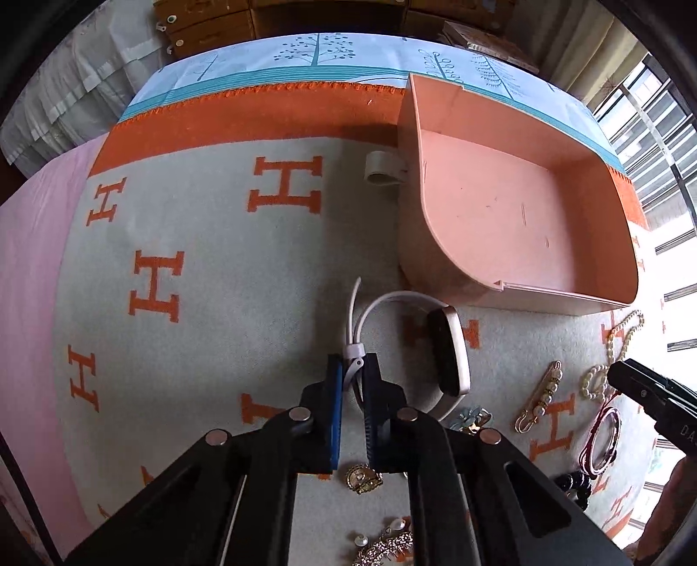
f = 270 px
Which of the two, the gold brooch seen at [362, 477] or point [531, 329], is further from the camera? point [531, 329]
Determine whether the empty pink tray seen at [562, 301] is positioned at a distance of less than 20 cm from the camera. Write 1 for yes and 0 for no. 1
For this image, determine the depth of the white-strapped watch seen at [449, 353]. [centimetres] Just the number. 11.5
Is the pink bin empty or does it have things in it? The pink bin is empty.
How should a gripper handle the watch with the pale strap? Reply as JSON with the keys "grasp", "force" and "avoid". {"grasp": "hold it by the strap", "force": "gentle", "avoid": "pressing or scratching the screen"}
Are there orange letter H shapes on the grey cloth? Yes, several.
From where this photo was taken, how far away is point [242, 409] in centimetres? Just the number. 12.1
